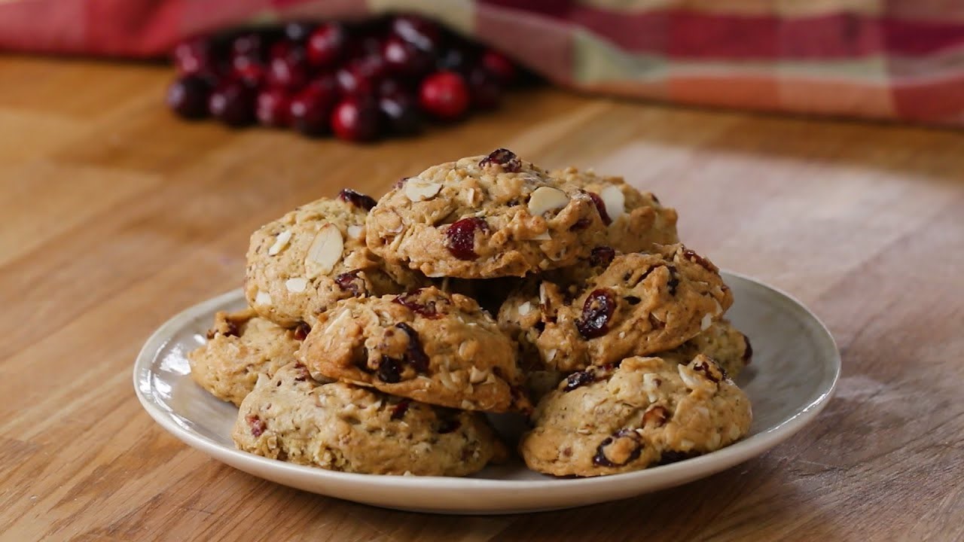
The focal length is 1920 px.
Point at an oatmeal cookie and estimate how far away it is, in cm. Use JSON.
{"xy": [361, 429], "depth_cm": 51.3}
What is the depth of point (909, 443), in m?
0.581
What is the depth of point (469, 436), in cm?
52.2
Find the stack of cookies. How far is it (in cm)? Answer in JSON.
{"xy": [478, 330], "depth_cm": 51.9}
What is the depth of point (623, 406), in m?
0.514
